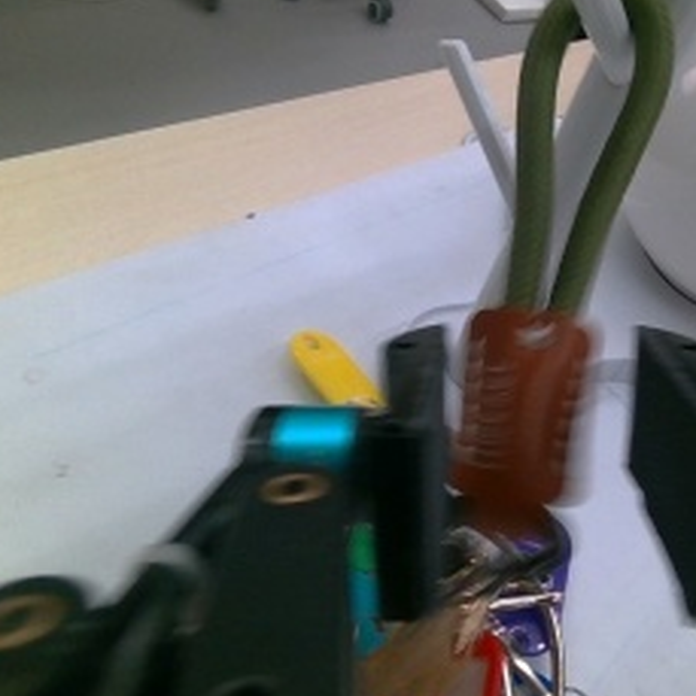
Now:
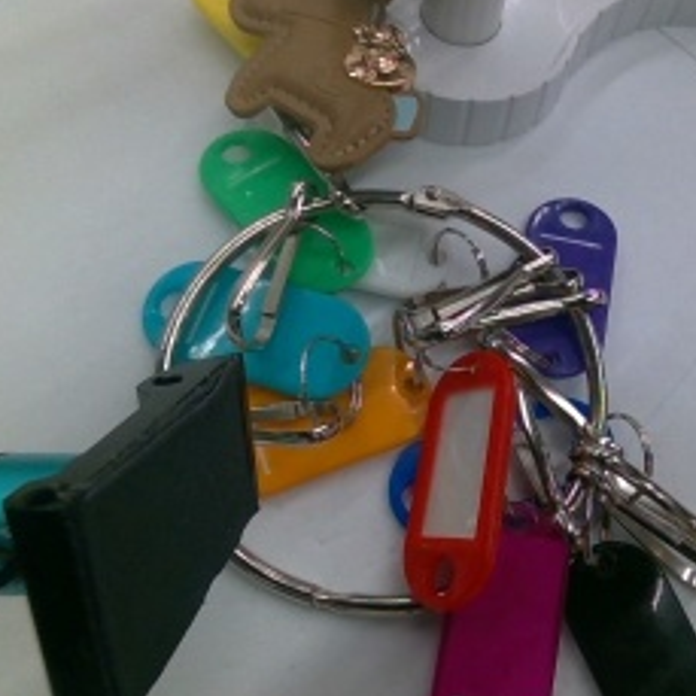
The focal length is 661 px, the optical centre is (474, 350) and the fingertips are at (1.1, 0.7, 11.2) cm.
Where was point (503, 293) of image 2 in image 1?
[500, 585]
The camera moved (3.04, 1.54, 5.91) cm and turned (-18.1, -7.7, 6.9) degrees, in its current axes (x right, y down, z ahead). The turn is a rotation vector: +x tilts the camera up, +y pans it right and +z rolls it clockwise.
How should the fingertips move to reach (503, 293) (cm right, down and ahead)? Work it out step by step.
Same point in image 1: (500, 585)
Lens distortion: small
With the camera's turn undone = (500, 585) rotated by (18.1, 7.7, -6.9) degrees = (601, 359)
Disparity in x = 601 − 503 = 98 px
Pixels from centre = 601 − 474 = 127 px
Depth = (focal length × move right − pixels from centre × move ahead) ÷ disparity = (661 × 3.04 − 127 × 5.91) ÷ 98 = (2009.44 − 750.57) ÷ 98 = 1258.87 ÷ 98 = 12.8 cm
Right of the camera = (x − centre x) × depth ÷ focal length = (503 − 474) × 12.8 ÷ 661 = 0.6 cm
Down from the camera = (y − centre y) × depth ÷ focal length = (293 − 350) × 12.8 ÷ 661 = -1.1 cm
Offset = (right, down, depth) − fingertips = (0.6, -1.1, 12.8) − (1.1, 0.7, 11.2) = (-0.5, -1.8, 1.6) cm
If I closed now, would that point be between the fingertips? no
